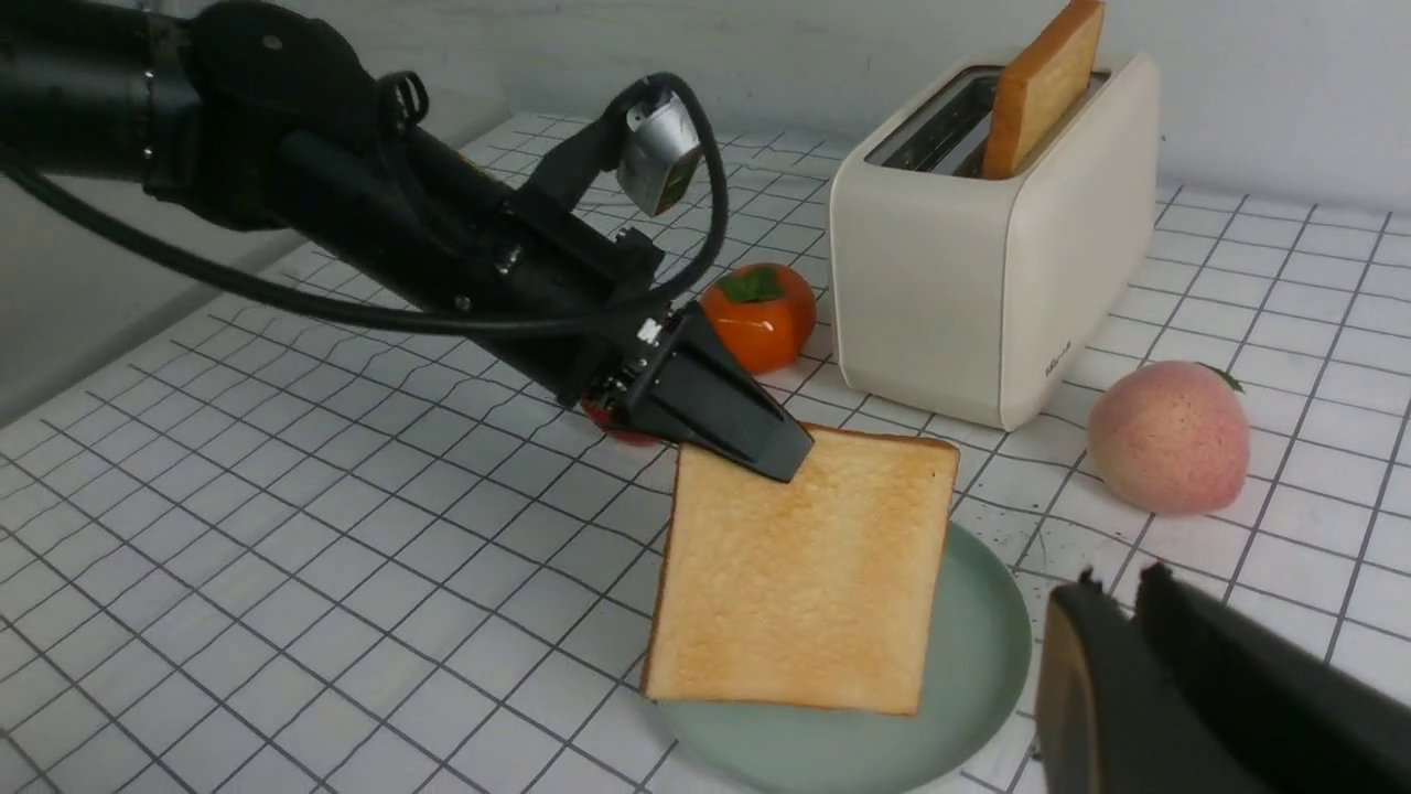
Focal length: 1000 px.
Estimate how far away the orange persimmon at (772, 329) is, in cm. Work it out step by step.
True size ~ 7.7 cm
Edge pixels: (742, 268), (789, 363)
Size in pixels = sqrt((789 - 742)**2 + (363 - 268)**2) = 106 px
Distance = focal length * true size / size in pixels = 1000 * 7.7 / 106 = 72.6 cm
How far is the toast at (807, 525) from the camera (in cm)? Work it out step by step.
True size ~ 12.0 cm
Edge pixels: (778, 703), (823, 428)
Size in pixels = sqrt((823 - 778)**2 + (703 - 428)**2) = 279 px
Distance = focal length * true size / size in pixels = 1000 * 12.0 / 279 = 43.0 cm
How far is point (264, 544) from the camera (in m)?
0.66
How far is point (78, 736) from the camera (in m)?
0.56
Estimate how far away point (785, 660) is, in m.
0.42
